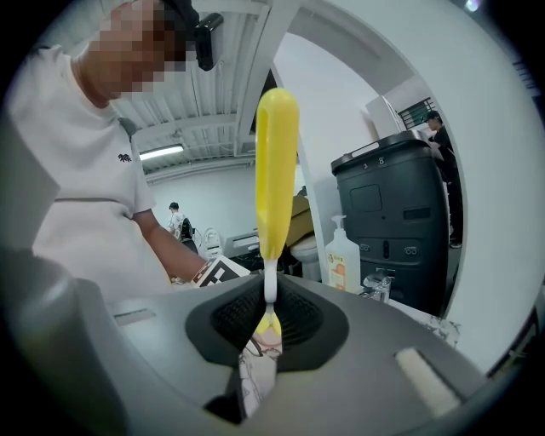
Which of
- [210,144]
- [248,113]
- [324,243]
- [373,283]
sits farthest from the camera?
[210,144]

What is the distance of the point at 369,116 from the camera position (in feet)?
4.15

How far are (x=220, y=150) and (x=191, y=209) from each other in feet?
5.76

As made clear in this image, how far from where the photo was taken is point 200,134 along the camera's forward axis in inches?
85.13

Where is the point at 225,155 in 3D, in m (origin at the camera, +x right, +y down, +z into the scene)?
(-1.298, -1.592, 3.221)

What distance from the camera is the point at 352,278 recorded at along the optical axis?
0.33 metres

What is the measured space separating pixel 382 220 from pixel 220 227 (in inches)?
137.91

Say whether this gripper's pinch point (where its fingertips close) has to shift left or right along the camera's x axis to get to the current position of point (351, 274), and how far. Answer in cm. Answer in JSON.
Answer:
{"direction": "right", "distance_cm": 24.0}

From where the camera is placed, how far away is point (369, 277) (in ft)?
0.76

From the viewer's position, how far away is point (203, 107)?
1.57 m

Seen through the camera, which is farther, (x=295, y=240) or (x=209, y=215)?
(x=209, y=215)

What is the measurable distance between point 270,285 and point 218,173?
3.88 meters

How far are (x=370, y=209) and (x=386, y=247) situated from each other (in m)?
0.20

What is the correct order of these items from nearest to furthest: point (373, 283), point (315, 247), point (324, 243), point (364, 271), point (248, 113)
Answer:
point (373, 283), point (364, 271), point (324, 243), point (315, 247), point (248, 113)

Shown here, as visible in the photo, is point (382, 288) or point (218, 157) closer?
point (382, 288)

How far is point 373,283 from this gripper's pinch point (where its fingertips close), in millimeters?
265

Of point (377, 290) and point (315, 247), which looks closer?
point (377, 290)

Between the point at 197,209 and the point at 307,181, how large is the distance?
3.27 metres

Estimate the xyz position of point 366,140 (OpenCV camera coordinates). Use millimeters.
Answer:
(1080, -849, 1169)

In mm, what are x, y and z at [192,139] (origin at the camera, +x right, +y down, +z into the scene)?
(-1677, -1565, 2226)

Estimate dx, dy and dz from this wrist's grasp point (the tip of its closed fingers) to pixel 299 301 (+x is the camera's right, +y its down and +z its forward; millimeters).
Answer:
(24, 3, -34)

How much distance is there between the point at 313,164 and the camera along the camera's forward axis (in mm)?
895

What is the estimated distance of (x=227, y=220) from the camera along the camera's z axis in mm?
3451

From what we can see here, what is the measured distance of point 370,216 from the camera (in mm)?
538

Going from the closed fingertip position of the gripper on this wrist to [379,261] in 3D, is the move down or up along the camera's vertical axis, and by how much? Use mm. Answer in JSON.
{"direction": "down", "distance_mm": 189}

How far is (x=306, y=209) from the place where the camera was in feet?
4.48

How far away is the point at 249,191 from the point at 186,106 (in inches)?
100.24
